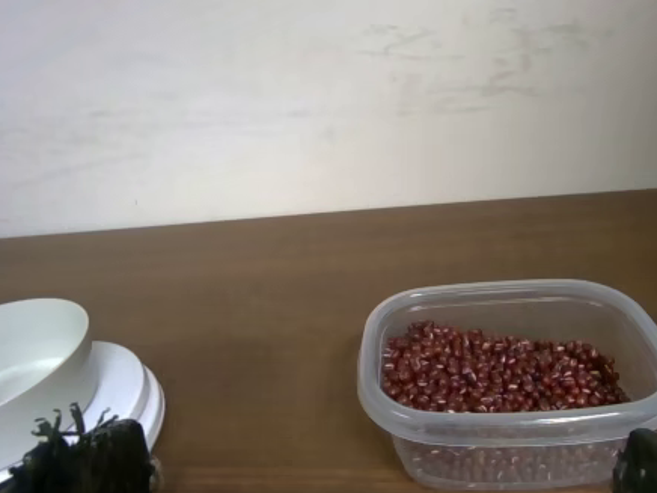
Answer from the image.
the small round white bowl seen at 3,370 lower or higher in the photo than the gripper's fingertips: higher
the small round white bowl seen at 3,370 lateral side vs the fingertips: left
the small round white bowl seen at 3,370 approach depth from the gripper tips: 19.6 cm
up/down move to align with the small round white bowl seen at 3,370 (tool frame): down by 12.6 cm
